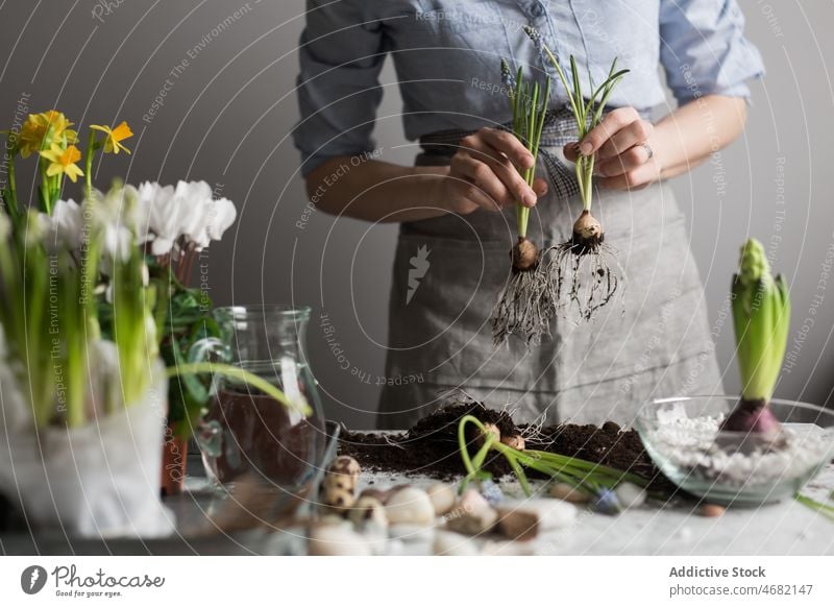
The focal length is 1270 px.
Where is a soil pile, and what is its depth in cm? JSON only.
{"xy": [448, 464], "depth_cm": 125.8}
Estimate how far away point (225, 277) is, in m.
1.921
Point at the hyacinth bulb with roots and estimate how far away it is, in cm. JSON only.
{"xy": [585, 246], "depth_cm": 145.9}
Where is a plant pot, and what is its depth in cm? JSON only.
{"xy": [173, 463], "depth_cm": 115.2}
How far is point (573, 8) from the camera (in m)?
1.585
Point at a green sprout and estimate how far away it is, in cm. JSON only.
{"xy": [758, 338], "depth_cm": 118.1}
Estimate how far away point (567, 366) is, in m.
1.640
